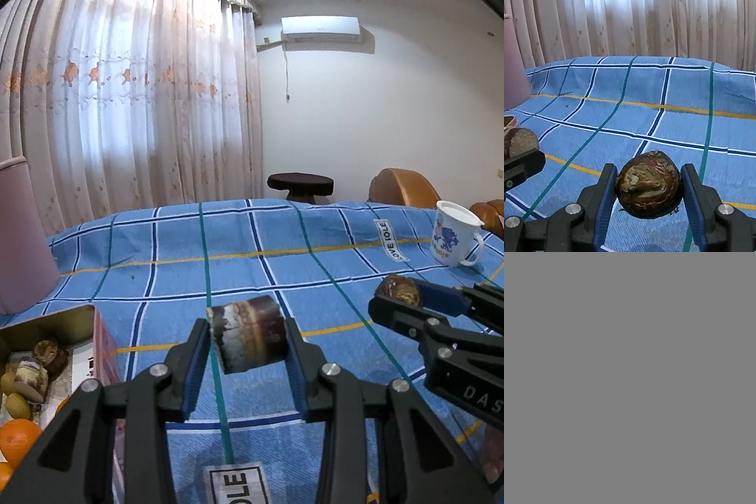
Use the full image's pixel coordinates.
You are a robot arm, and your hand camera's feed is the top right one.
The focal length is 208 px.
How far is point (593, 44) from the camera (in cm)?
111.1
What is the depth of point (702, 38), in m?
1.587
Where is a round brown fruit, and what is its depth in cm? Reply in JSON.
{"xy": [649, 189], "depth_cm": 10.1}
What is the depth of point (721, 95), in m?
0.307
